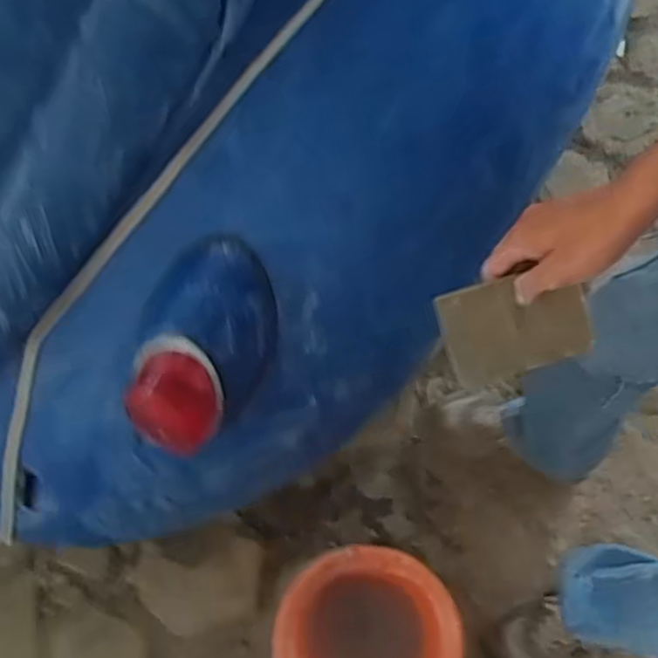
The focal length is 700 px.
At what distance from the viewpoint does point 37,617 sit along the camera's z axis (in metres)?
1.067

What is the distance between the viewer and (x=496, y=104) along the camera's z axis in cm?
65.0

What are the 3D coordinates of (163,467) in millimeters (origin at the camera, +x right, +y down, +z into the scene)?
(-184, 154, 777)

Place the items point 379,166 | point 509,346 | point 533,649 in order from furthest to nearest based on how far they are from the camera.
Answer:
point 533,649, point 379,166, point 509,346

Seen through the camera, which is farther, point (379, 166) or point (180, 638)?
point (180, 638)

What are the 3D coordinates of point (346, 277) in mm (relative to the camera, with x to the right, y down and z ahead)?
(17, -50, 674)

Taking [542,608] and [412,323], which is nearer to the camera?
[412,323]

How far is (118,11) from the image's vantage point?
54.6cm

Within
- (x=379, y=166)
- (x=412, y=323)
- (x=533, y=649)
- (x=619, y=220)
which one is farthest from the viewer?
(x=533, y=649)

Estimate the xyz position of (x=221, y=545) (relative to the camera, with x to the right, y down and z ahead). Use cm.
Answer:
(-17.2, 34.7, 111.5)

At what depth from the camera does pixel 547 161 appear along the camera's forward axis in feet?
2.262

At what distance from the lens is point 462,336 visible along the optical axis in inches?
23.02

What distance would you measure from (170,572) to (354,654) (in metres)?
0.328

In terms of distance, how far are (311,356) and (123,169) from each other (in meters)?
0.255

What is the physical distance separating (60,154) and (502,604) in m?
0.914

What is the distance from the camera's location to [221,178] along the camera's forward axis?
25.14 inches

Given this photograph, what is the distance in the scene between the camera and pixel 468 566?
1113mm

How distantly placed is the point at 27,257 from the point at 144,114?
0.175m

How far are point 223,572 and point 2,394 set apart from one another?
0.497 meters

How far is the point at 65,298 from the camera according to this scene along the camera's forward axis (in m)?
0.709

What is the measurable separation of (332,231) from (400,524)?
64.2 centimetres

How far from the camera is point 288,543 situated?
113.4 cm
